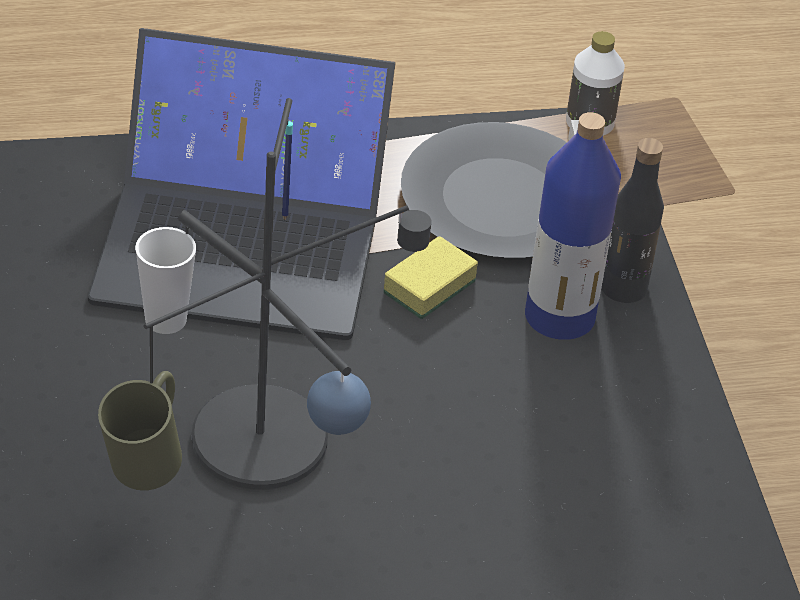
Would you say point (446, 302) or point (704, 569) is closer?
point (704, 569)

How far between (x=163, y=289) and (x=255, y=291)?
0.35 metres

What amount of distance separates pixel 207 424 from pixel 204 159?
426 millimetres

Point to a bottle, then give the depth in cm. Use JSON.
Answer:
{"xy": [635, 228], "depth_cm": 281.6}

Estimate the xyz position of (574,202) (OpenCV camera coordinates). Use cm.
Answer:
(20.2, -11.3, 269.4)

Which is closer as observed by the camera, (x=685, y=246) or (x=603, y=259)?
(x=603, y=259)

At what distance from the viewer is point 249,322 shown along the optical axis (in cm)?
281.7

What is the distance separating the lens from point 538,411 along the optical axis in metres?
2.76

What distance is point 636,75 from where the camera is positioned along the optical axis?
4.26 metres

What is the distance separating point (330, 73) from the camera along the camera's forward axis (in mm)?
2927

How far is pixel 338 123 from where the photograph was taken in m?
2.94

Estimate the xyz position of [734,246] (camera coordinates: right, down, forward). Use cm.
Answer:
(56.7, -9.1, 394.5)

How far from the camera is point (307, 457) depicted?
104.77 inches

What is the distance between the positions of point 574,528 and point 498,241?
46.9cm

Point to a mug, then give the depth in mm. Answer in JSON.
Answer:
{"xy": [141, 432], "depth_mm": 2532}

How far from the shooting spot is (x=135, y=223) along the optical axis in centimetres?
292.6

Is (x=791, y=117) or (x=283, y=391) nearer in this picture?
(x=283, y=391)

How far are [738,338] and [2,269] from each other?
1390mm

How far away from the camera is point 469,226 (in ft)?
9.77
